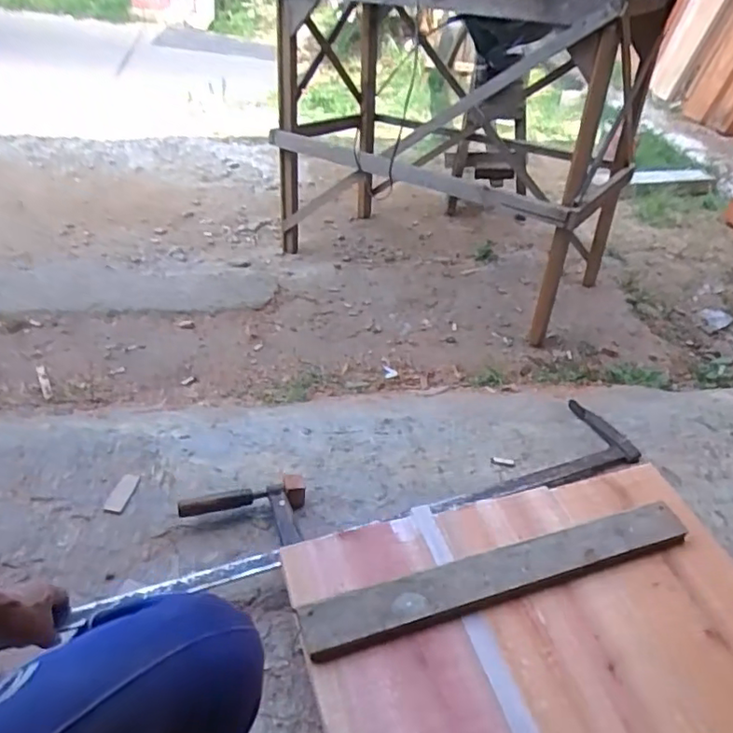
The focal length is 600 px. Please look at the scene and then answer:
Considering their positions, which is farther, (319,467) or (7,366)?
(7,366)

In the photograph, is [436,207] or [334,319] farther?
[436,207]

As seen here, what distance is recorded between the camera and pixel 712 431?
1.232 meters

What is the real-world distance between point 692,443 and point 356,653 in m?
0.842

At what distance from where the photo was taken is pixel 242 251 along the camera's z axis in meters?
1.942

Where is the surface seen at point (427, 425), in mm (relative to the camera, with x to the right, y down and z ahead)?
(120, 116, 1184)

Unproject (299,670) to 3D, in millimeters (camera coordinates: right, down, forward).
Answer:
(-88, 403, 800)

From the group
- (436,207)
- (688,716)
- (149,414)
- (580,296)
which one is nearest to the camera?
(688,716)

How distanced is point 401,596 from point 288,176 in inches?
53.60

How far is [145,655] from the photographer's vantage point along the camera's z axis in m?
0.423

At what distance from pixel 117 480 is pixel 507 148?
1644 millimetres

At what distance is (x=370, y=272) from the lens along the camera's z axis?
74.53 inches

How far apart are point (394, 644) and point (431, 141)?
1766 millimetres

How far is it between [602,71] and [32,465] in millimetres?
1387

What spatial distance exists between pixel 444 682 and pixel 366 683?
94mm

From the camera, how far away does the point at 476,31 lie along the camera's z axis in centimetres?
142.8

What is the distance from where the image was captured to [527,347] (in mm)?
1599

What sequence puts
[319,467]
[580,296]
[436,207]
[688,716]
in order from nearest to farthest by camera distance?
[688,716], [319,467], [580,296], [436,207]

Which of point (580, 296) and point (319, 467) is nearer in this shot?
point (319, 467)

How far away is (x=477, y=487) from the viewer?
1049 mm

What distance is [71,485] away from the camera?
39.39 inches

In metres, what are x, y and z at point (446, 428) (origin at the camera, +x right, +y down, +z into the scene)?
(0.157, 0.122, 1.189)

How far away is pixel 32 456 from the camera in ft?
3.419
